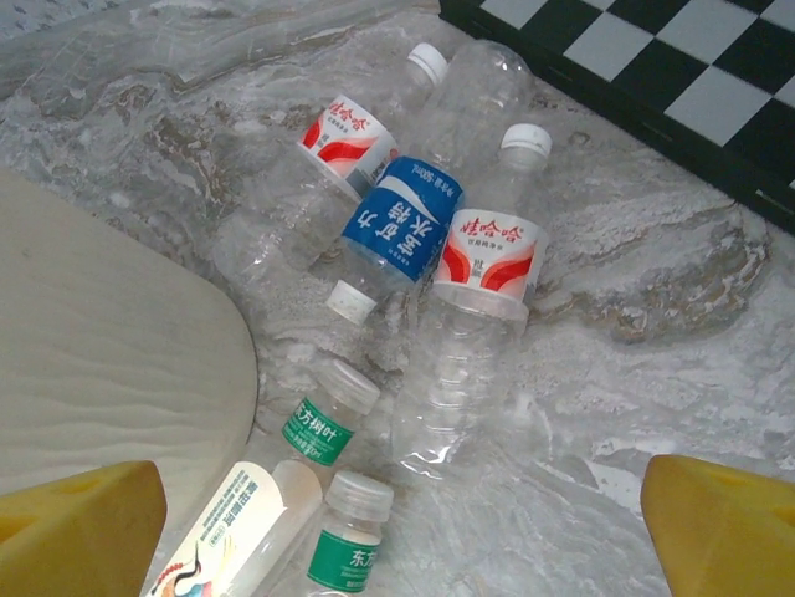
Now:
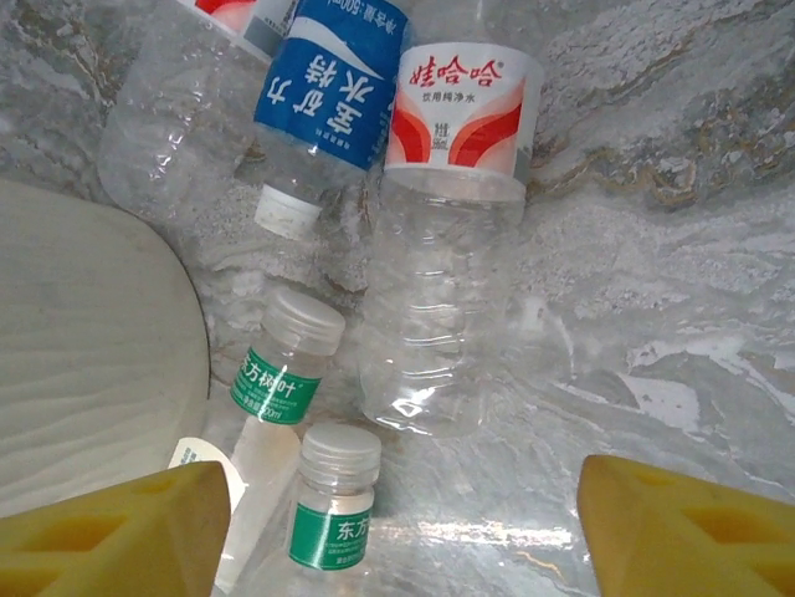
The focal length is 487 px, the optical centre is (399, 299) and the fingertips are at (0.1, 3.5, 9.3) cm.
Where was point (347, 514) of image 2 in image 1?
[361, 543]
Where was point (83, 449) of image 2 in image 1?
[163, 456]
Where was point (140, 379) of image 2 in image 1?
[211, 411]
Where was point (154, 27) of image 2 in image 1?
[283, 163]
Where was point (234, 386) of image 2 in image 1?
[286, 427]
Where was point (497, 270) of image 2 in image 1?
[503, 367]
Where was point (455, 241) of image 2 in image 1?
[478, 340]
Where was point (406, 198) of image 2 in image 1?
[448, 305]
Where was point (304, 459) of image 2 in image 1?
[333, 494]
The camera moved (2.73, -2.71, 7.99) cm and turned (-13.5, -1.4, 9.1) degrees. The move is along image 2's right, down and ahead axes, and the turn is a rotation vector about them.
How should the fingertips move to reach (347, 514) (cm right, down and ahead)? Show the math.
Same point in image 1: (361, 543)
Lens distortion: small
Corrected for the turn = (361, 543) rotated by (13.5, 1.4, -9.1) degrees = (403, 414)
Parallax in y = 414 - 514 = -100 px
Pixels from centre = 414 - 299 = 115 px
Depth = (focal length × move down - pixels from centre × move ahead) / parallax = (487 × (-2.71) - 115 × 7.99) / (-100) = (-1319.77 - 918.85) / (-100) = -2238.62 / (-100) = 22.4 cm
Right of the camera = (x - centre x) × depth / focal length = (347 - 399) × 22.4 / 487 = -2.4 cm
Down from the camera = (y - centre y) × depth / focal length = (514 - 299) × 22.4 / 487 = 9.9 cm
From the fingertips = (right, down, depth) - fingertips = (-2.4, 9.9, 22.4) - (0.1, 3.5, 9.3) = (-2.5, 6.4, 13.1) cm
Is that point where the fingertips would close? no
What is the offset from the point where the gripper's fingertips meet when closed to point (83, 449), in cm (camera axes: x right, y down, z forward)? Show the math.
Same point in image 1: (163, 456)
Lens distortion: small
Corrected for the turn = (163, 456) rotated by (13.5, 1.4, -9.1) degrees = (207, 367)
Parallax in x = 207 - 83 = 124 px
Pixels from centre = 207 - 399 = -192 px
Depth = (focal length × move right - pixels from centre × move ahead) / parallax = (487 × 2.73 - (-192) × 7.99) / 124 = (1329.51 - (-1534.08)) / 124 = 2863.59 / 124 = 23.1 cm
Right of the camera ≈ -15.2 cm
Down from the camera ≈ 7.2 cm
From the fingertips = (right, down, depth) - fingertips = (-15.2, 7.2, 23.1) - (0.1, 3.5, 9.3) = (-15.3, 3.7, 13.8) cm
Is that point where the fingertips would close? no
